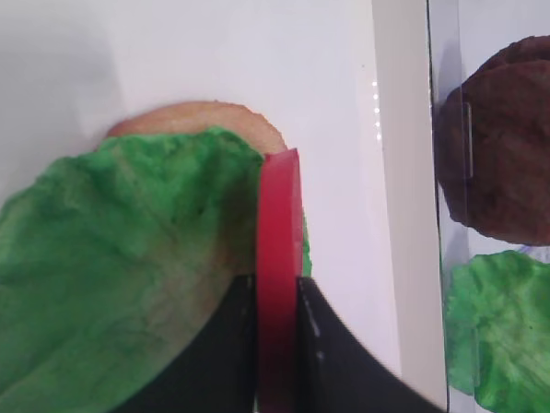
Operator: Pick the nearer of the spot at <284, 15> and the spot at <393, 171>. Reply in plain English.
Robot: The spot at <284, 15> is closer.
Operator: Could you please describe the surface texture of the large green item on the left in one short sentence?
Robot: It has a soft, crinkled surface with uneven folds.
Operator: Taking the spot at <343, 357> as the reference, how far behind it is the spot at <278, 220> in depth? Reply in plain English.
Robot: It's 0.024 m deeper.
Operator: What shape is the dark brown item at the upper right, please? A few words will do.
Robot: Roughly round, with uneven edges
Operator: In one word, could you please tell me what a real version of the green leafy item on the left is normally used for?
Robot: Eating
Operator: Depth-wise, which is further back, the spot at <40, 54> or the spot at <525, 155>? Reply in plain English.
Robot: the spot at <525, 155>
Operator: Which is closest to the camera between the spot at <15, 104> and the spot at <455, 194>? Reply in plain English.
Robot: That's the spot at <15, 104>.
